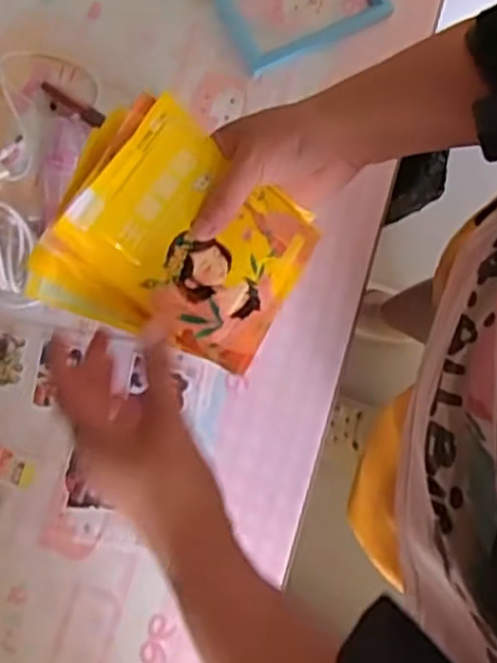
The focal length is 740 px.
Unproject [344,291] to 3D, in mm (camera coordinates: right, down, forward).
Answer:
(74, -35, 589)

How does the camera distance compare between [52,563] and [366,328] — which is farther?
[366,328]

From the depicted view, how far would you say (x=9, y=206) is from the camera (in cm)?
58.5

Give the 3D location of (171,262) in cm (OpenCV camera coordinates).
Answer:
(-5.1, -4.7, 49.0)

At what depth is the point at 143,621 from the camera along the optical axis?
603 millimetres

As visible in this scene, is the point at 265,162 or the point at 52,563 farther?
the point at 52,563

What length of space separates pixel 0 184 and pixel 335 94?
0.978ft

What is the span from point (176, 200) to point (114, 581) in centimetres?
29.2

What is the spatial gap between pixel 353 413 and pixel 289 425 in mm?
739

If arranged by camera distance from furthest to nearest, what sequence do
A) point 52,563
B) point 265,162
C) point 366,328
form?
point 366,328
point 52,563
point 265,162

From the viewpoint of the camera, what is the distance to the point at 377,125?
0.448m

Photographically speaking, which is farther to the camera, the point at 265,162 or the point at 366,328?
the point at 366,328

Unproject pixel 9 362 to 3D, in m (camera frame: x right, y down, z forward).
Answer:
(-0.190, 0.020, 0.599)

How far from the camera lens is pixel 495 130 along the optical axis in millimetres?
382

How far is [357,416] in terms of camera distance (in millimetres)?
1314

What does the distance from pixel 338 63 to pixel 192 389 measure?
0.298 meters

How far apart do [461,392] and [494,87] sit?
16.3 cm

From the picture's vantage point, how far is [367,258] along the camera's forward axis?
58.6 centimetres

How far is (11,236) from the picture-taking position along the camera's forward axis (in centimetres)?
59.5

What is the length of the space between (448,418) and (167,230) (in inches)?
7.96

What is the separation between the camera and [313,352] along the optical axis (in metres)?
0.592

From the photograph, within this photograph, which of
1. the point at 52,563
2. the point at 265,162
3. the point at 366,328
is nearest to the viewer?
the point at 265,162

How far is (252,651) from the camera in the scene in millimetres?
392
